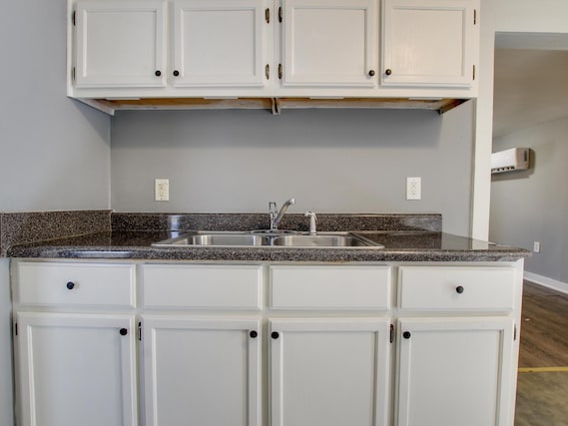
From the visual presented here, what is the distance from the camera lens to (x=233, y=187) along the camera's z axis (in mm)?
1623

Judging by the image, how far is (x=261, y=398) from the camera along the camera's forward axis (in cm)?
105

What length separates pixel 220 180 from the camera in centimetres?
162

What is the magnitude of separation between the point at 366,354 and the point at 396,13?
1.33 metres

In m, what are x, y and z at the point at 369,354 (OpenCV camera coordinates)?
(0.29, 0.47, 1.03)

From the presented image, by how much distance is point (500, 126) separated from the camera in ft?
13.7

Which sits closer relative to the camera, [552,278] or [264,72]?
[264,72]

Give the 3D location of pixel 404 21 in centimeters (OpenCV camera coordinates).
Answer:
(50, -79, 128)

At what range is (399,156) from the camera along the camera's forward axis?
1.60 metres

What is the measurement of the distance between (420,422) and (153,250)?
1064 millimetres

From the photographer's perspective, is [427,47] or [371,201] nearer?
[427,47]

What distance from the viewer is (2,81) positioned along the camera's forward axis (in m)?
1.05

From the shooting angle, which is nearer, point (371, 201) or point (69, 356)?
point (69, 356)

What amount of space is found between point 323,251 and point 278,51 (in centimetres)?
87

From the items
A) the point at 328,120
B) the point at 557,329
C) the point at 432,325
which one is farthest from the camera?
the point at 557,329

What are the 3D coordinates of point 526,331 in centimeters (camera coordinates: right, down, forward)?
(189, 92, 239)

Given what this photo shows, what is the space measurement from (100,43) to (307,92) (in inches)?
35.1

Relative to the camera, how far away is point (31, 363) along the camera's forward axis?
107cm

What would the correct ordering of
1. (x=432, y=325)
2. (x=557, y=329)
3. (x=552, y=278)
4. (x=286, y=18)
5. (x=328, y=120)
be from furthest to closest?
(x=552, y=278), (x=557, y=329), (x=328, y=120), (x=286, y=18), (x=432, y=325)

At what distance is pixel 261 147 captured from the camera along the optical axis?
161cm

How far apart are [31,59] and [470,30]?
5.64 ft

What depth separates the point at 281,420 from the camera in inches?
41.0

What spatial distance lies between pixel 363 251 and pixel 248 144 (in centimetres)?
89
